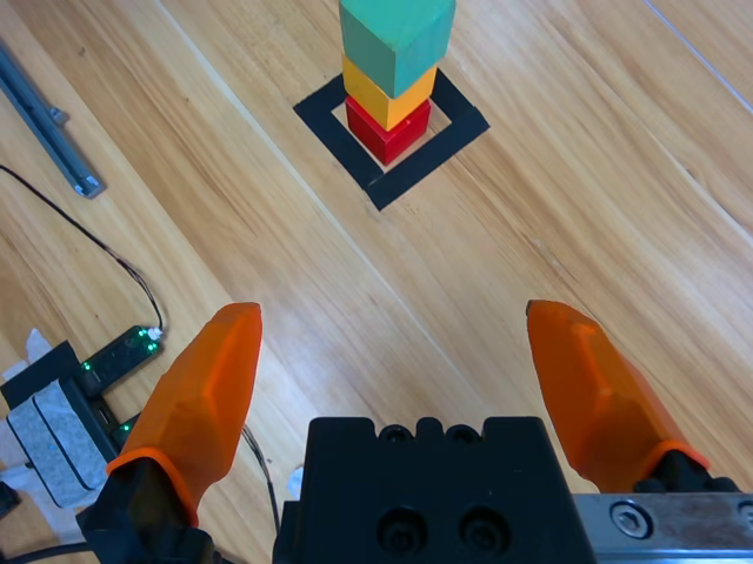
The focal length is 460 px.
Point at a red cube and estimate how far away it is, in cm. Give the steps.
Location: (385, 143)
Edge pixels: (350, 130), (422, 133)
Apparent size = sqrt((422 - 350)^2 + (133 - 130)^2) = 72 px
True size ≈ 5.1 cm
Depth = focal length * true size / apparent size = 460 * 5.1 / 72 = 32.6 cm
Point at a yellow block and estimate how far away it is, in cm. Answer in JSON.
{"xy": [388, 111], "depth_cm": 26.7}
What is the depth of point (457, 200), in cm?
32.7
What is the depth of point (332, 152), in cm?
33.3
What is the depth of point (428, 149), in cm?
33.2
